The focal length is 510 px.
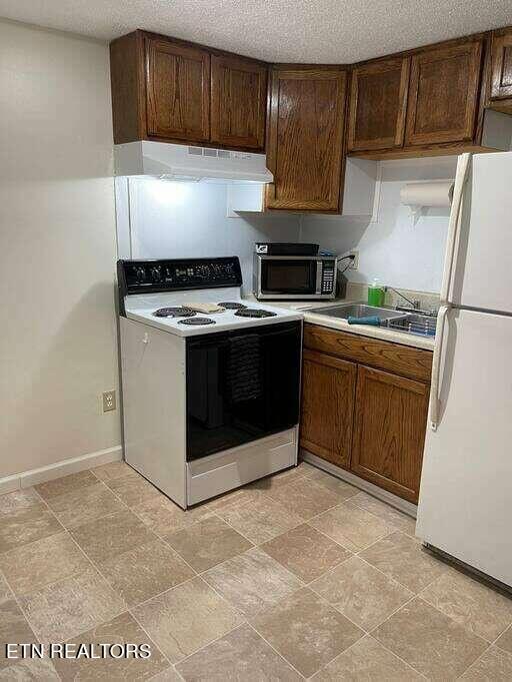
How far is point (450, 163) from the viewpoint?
276 cm

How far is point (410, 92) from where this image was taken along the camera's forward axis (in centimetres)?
255

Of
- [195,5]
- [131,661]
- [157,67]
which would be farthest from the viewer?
[157,67]

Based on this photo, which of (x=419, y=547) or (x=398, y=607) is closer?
(x=398, y=607)

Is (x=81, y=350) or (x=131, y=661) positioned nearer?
(x=131, y=661)

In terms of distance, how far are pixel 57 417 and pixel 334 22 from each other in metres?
2.37

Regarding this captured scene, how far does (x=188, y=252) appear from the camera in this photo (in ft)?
10.1

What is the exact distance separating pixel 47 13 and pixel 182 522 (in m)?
2.37

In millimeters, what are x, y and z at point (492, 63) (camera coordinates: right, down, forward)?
(1042, -1224, 2252)

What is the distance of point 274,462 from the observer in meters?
2.90

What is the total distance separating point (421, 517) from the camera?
2.23m

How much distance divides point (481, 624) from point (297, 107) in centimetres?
263

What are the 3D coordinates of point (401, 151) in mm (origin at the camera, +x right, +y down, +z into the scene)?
(760, -992, 2670)

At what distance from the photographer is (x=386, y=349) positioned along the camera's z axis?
2465 mm

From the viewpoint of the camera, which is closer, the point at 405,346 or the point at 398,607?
the point at 398,607

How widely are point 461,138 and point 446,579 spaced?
196 centimetres

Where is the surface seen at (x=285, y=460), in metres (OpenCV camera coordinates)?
(0.17, 0.69, 2.96)

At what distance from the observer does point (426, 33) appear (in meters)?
2.30

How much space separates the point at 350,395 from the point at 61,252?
66.2 inches

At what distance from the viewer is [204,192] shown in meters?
3.08

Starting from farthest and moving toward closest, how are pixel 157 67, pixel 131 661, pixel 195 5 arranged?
1. pixel 157 67
2. pixel 195 5
3. pixel 131 661

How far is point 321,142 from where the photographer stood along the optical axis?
291cm

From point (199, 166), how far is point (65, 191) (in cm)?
70
